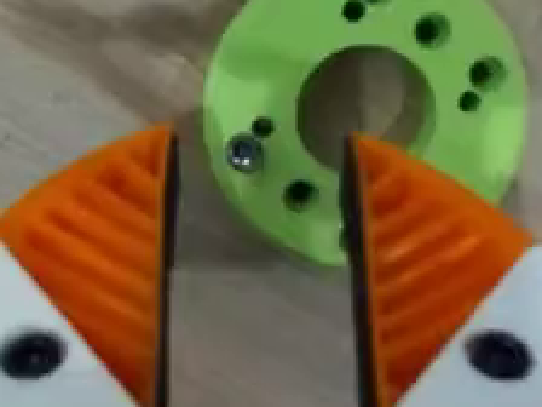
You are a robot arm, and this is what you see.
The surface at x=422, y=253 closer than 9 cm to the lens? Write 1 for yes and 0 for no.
0
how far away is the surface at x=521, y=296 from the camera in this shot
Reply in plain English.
It's roughly 15.5 cm from the lens.
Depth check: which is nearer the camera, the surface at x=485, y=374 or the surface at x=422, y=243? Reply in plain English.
That's the surface at x=485, y=374.
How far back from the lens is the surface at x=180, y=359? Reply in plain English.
27.0 cm, roughly.
